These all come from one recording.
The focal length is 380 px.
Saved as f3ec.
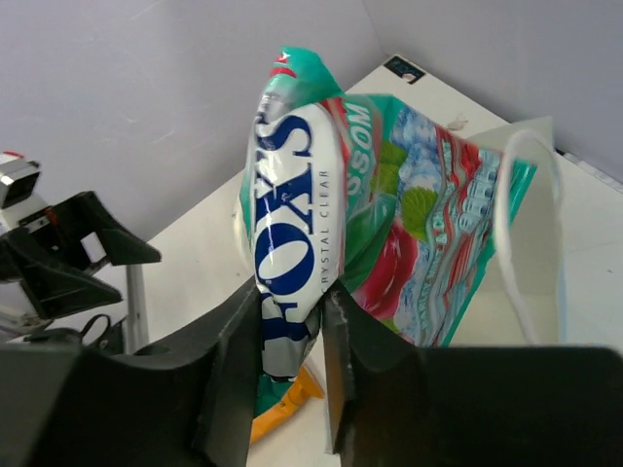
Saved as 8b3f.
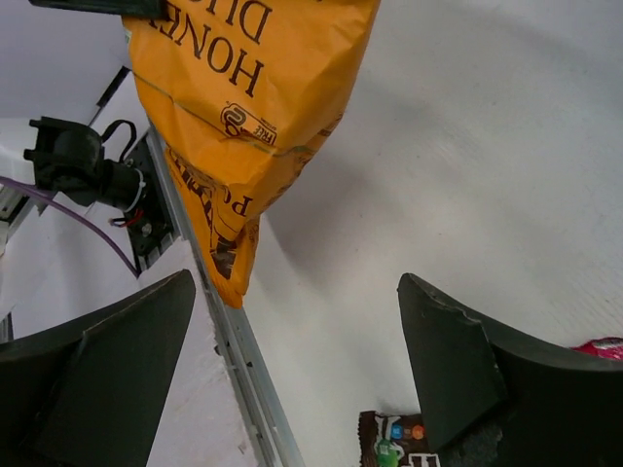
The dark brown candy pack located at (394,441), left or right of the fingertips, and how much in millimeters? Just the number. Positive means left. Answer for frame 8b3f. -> -61
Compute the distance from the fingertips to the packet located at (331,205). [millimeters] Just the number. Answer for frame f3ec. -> 41
